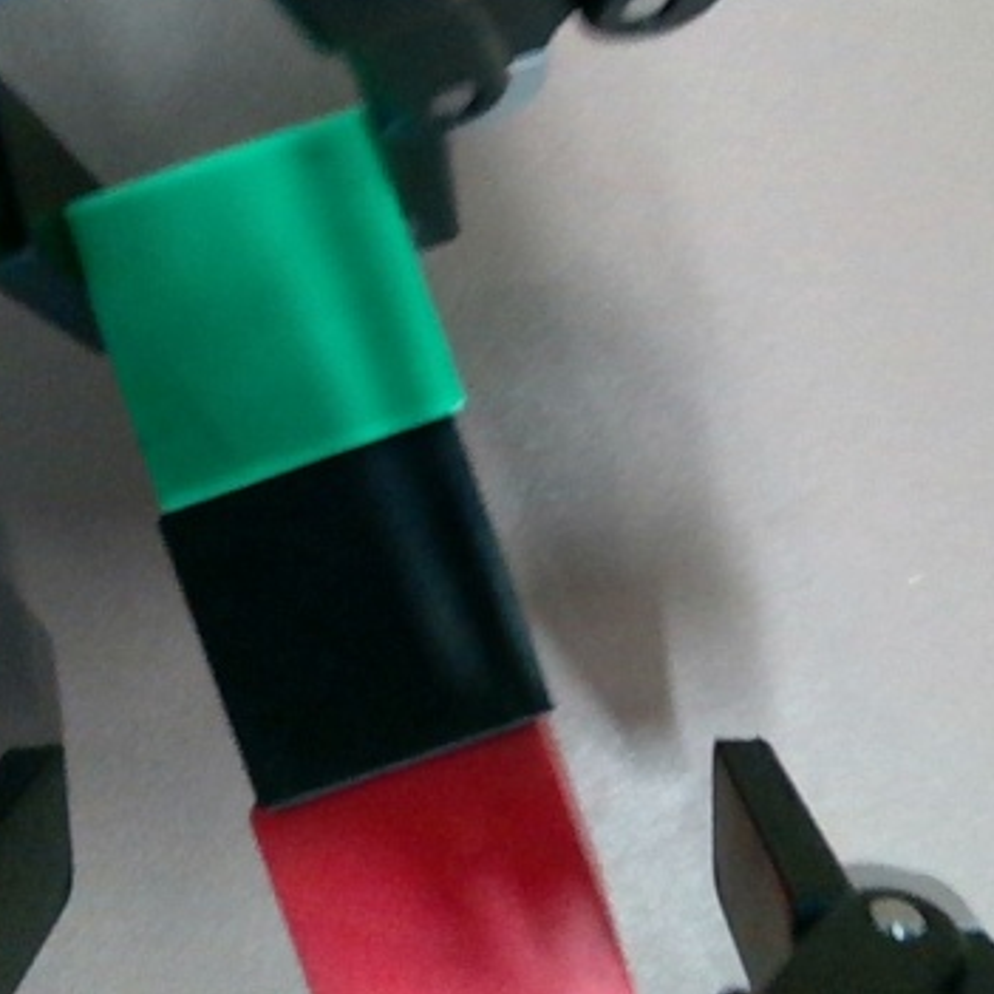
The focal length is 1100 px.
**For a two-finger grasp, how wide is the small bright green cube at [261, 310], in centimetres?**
About 3.8 cm.

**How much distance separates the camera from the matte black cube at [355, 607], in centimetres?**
About 13.0 cm.

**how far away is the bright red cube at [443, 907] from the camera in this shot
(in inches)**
About 5.2 in.

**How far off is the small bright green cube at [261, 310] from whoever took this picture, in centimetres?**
About 13.0 cm.

